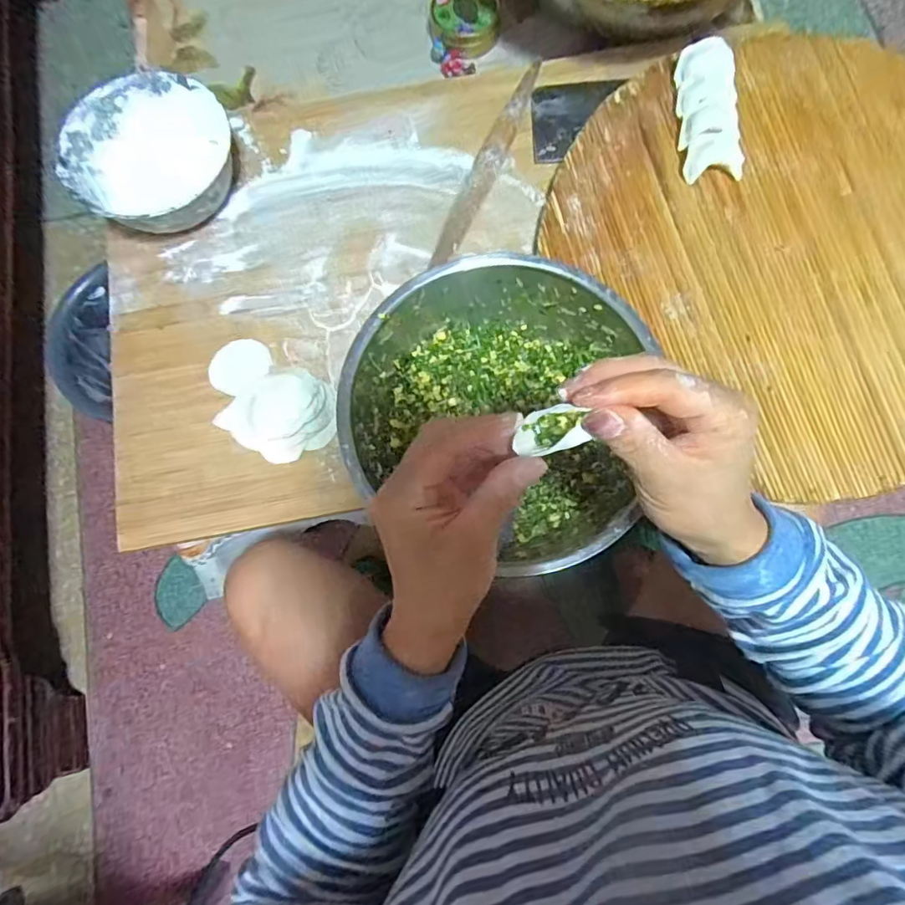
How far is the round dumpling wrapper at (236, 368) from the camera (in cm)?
49.7
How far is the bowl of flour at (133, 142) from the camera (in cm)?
51.6
